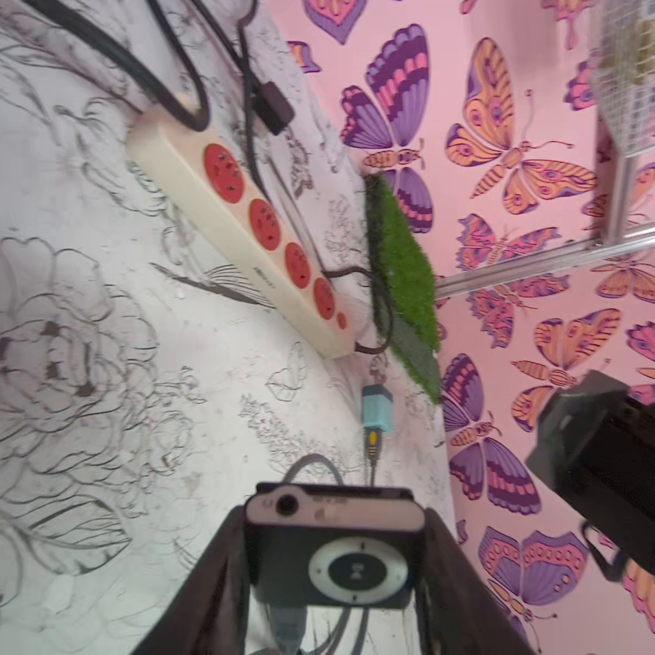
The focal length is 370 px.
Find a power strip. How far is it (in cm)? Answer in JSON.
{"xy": [186, 160], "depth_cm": 21.6}
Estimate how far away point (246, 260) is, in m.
0.273
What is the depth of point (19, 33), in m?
0.174
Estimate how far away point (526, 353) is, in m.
0.801
